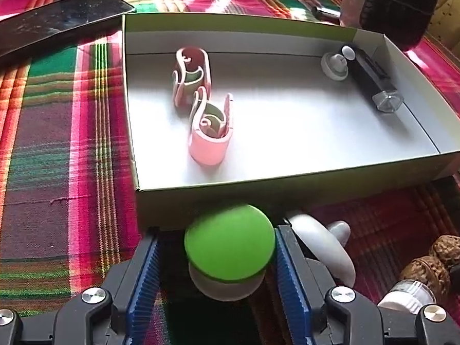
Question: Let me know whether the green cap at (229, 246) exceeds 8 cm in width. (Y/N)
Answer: N

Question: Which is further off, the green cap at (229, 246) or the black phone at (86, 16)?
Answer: black phone

